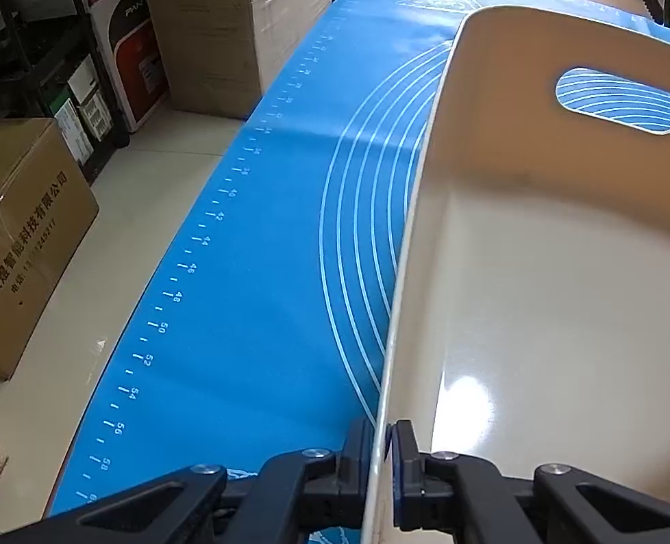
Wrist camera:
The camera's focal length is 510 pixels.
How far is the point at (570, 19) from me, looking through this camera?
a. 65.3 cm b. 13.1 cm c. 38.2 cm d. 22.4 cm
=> d
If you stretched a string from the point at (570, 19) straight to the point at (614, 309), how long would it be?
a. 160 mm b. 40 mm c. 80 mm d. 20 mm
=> a
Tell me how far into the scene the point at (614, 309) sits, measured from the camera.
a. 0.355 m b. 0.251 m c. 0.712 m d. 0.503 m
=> b
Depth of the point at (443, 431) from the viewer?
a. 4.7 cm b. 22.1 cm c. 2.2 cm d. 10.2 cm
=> b
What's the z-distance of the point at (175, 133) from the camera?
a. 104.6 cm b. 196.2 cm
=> a
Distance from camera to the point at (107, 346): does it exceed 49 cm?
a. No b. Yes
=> b
